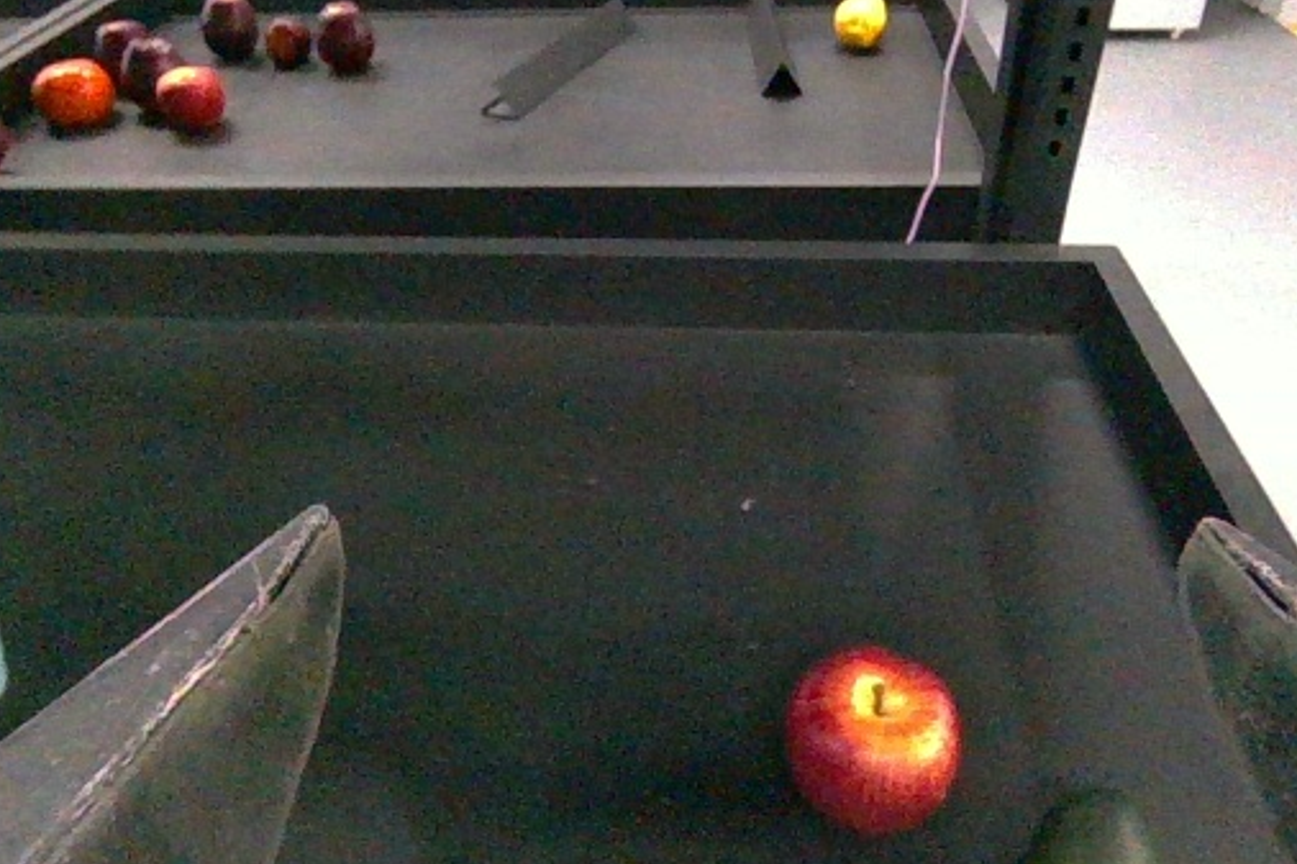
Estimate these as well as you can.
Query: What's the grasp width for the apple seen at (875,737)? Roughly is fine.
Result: 8 cm, roughly.
